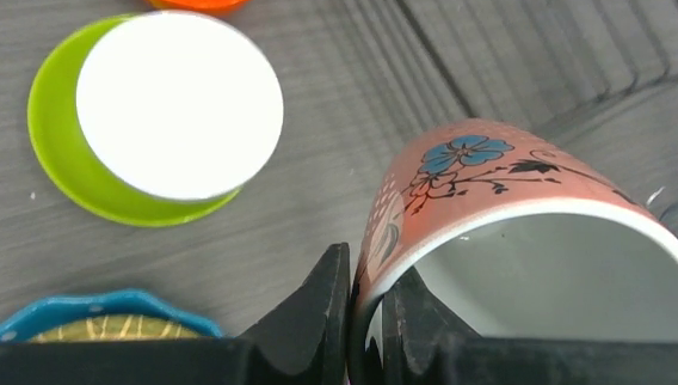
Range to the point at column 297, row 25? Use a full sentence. The estimated depth of the point at column 297, row 25 from the camera is 42.6cm.
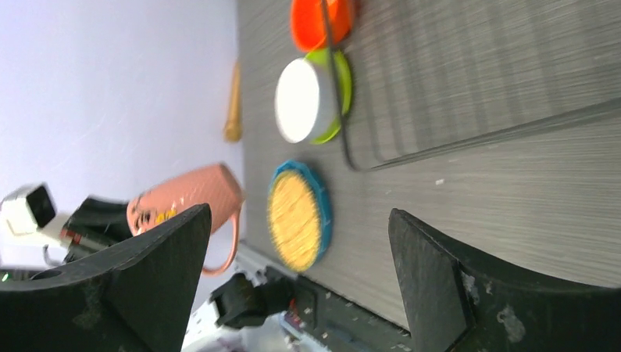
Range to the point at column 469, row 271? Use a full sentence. The estimated depth of the point at column 469, row 271 from the camera is 7.9cm.
